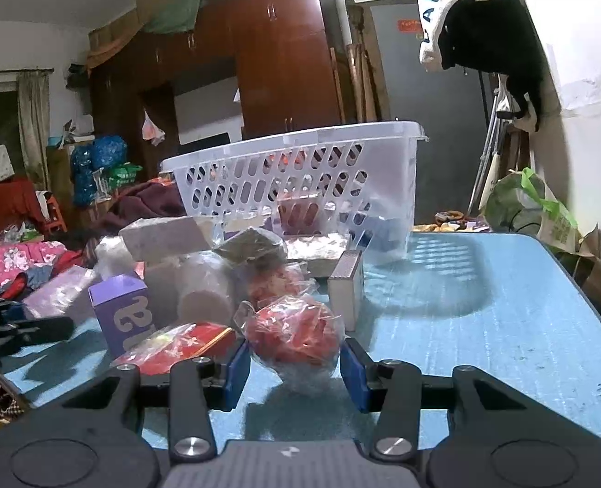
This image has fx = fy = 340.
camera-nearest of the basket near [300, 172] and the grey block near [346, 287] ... the grey block
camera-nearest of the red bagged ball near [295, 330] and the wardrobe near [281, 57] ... the red bagged ball
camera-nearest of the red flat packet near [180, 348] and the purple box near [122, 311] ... the red flat packet
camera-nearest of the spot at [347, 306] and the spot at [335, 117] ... the spot at [347, 306]
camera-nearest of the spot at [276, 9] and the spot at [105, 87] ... the spot at [276, 9]
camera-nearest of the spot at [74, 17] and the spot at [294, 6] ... the spot at [294, 6]
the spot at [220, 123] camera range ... 3.3 m
